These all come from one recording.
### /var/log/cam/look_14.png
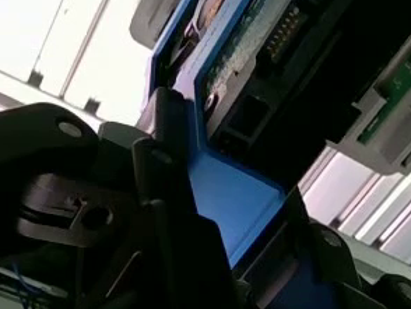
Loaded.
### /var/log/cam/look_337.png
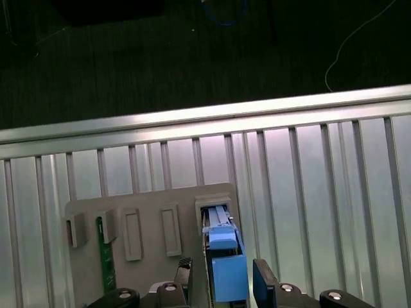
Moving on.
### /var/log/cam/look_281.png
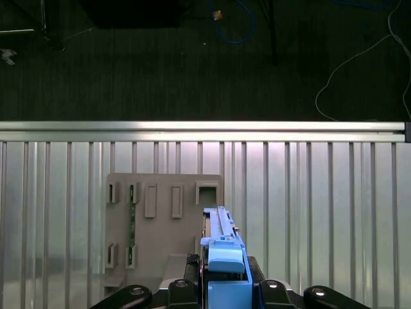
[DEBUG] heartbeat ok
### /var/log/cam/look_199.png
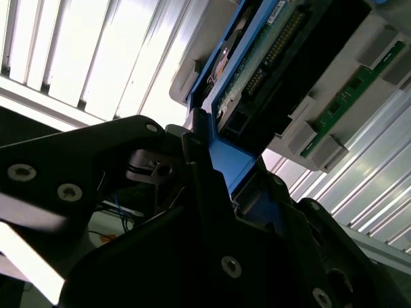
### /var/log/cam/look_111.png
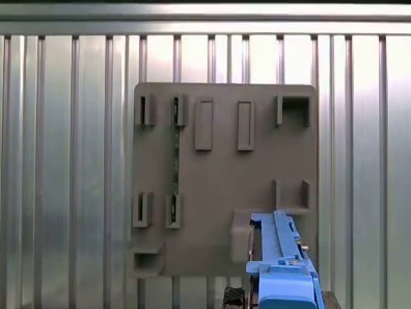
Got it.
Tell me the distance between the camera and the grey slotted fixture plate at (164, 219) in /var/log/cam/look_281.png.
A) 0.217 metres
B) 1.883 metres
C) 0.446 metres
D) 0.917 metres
C
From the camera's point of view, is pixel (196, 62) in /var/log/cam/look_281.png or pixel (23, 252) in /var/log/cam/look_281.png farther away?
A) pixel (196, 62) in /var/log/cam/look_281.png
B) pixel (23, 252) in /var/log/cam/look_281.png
A
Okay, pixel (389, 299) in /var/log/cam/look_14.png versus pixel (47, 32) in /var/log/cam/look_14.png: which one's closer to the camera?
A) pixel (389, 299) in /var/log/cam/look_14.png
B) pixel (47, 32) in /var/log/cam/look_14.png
A
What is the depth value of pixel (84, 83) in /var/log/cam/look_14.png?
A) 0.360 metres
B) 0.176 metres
A
